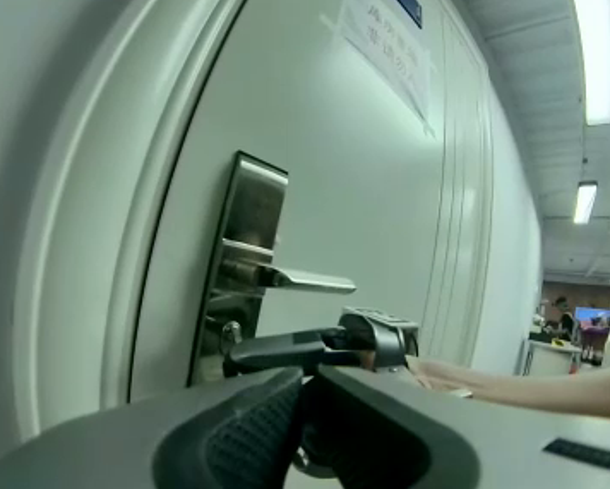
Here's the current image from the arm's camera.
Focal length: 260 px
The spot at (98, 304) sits 0.192 m from the camera.
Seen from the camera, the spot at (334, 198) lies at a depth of 0.372 m.
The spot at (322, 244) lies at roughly 0.362 m from the camera.
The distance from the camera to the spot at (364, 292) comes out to 0.423 m.
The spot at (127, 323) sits 0.213 m from the camera.
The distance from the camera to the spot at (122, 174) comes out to 0.199 m.
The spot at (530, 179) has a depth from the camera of 1.919 m.
